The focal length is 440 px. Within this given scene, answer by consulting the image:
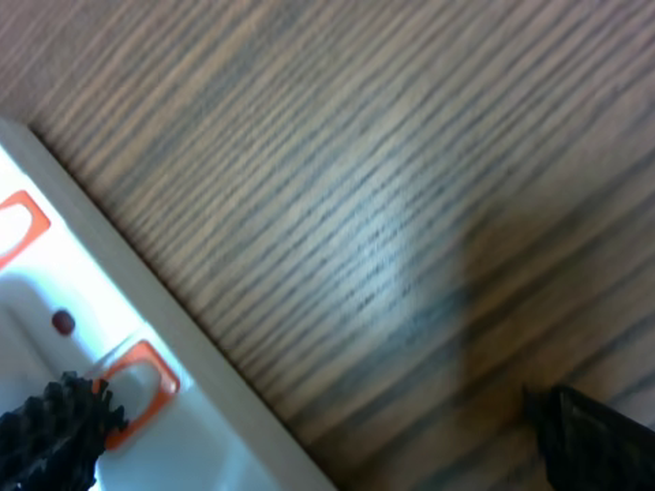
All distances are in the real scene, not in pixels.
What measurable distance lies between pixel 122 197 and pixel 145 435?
2.71 inches

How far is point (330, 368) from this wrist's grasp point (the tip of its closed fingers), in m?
0.019

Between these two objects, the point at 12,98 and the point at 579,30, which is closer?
the point at 579,30

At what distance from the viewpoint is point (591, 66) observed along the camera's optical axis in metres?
0.098

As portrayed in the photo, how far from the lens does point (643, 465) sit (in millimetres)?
67

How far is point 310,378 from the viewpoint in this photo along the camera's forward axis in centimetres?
11.5

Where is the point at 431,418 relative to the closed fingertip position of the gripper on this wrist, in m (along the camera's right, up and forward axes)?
(0.025, -0.007, 0.012)

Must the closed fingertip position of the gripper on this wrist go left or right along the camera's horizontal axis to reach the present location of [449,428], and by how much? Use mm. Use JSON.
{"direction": "right", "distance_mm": 29}

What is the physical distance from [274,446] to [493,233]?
0.073m

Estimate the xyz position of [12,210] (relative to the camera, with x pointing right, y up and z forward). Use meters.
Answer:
(-0.083, 0.009, 0.116)

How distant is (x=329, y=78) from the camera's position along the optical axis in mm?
115

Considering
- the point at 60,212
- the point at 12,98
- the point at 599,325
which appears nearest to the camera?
the point at 599,325

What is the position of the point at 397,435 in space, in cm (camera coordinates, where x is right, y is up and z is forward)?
(1.7, -4.7, 10.9)

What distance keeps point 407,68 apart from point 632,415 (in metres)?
0.095

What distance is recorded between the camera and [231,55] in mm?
123

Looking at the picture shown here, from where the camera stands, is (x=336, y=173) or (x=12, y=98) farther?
(x=12, y=98)

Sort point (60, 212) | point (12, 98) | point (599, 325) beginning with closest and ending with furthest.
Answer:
point (599, 325) → point (60, 212) → point (12, 98)

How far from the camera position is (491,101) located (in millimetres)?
104

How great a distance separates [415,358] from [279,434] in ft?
0.129

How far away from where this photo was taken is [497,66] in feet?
0.342

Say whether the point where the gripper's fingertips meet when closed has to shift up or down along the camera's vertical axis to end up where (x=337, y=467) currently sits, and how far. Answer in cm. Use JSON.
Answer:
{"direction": "down", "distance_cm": 2.2}

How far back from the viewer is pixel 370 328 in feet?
0.365

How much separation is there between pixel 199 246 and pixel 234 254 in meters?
0.011

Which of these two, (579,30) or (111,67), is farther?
(111,67)

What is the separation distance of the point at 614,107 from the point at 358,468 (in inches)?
4.11

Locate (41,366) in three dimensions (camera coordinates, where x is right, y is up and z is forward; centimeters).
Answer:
(-6.4, -2.7, 9.9)

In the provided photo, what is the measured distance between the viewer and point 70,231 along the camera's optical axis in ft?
0.378
